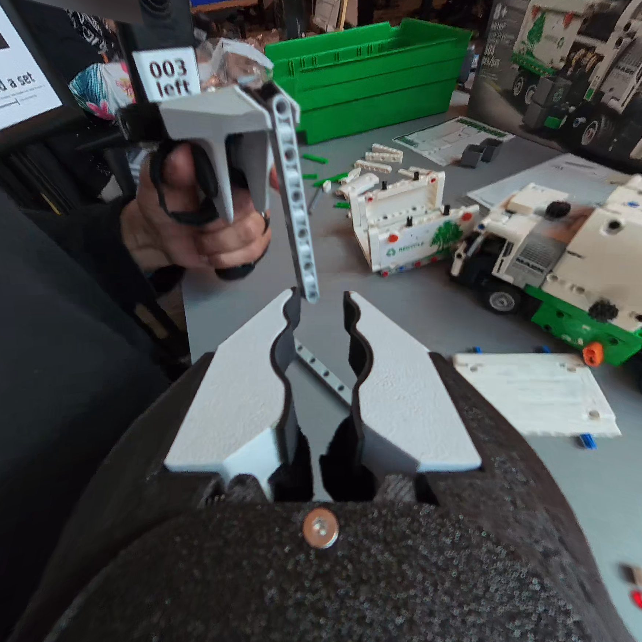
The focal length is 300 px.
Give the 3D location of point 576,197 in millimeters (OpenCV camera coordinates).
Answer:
(285, -138, 327)

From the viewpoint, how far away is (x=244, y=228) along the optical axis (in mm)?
212

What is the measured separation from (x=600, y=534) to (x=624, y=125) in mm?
434

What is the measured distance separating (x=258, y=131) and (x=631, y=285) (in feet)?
0.728

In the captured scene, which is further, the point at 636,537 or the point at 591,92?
the point at 591,92

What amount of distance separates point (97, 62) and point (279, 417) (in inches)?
42.81

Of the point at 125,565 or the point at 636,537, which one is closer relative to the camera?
the point at 125,565

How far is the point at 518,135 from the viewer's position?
443 millimetres

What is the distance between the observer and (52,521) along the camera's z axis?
0.139m

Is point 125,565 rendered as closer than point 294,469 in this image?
Yes

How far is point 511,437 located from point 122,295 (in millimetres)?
357

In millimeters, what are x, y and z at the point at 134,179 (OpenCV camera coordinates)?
(-587, -442, 946)

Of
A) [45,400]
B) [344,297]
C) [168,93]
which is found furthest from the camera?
[168,93]

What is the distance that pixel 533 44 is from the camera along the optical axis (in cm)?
38.3

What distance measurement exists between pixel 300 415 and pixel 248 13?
3.116m

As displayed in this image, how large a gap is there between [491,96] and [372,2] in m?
3.968

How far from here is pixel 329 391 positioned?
8.58 inches

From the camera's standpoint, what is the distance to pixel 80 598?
43 millimetres

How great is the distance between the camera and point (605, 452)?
0.174 metres

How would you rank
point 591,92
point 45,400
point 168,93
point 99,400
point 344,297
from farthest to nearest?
point 591,92, point 168,93, point 99,400, point 45,400, point 344,297

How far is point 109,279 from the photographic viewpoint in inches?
11.84

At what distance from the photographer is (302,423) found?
0.205 metres

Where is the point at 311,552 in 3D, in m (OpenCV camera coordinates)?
(-0.002, 0.037, 0.046)
